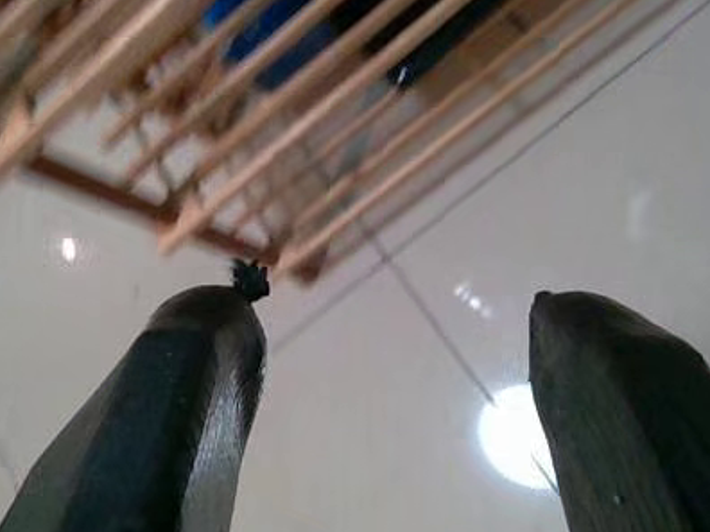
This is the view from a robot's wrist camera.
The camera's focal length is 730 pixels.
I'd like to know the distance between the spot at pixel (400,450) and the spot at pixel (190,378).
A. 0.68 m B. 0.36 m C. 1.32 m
A.
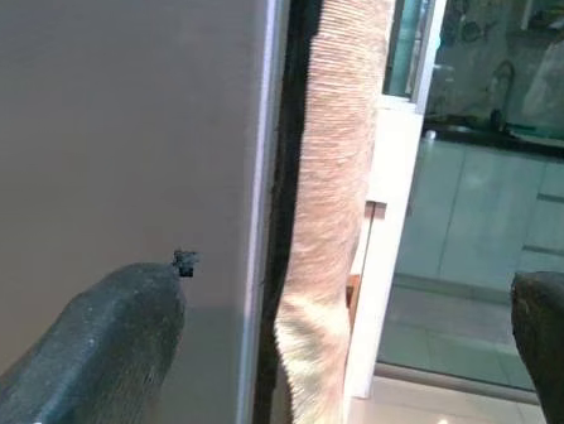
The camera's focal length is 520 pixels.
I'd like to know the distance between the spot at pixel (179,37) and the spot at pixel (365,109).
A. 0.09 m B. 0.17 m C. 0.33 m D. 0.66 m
A.
